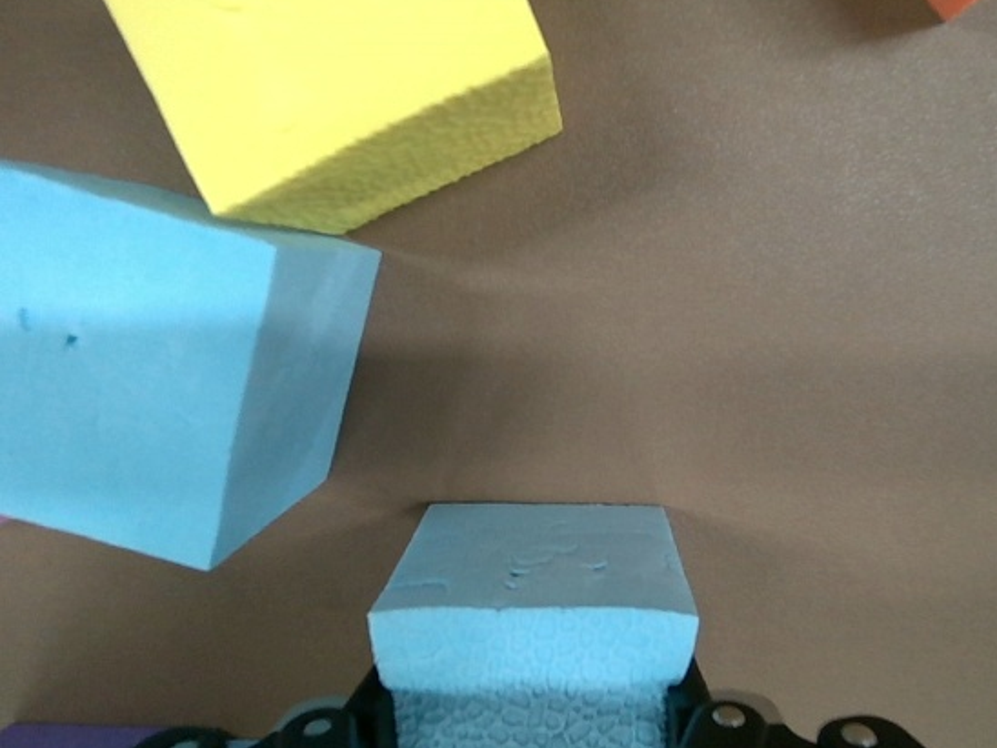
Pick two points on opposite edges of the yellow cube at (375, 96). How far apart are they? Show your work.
Physical size ≈ 6.6 cm
Edges: (153, 96), (557, 96)
Size in the image = 557 − 153 = 404 px
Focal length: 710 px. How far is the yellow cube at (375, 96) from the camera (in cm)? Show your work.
Depth = focal length × physical size / size in the image = 710 × 6.6 / 404 = 11.6 cm
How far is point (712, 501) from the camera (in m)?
0.180
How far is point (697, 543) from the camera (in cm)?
18.3
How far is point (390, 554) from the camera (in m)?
0.183
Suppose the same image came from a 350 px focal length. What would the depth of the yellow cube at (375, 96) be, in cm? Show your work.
Depth = focal length × physical size / size in the image = 350 × 6.6 / 404 = 5.7 cm
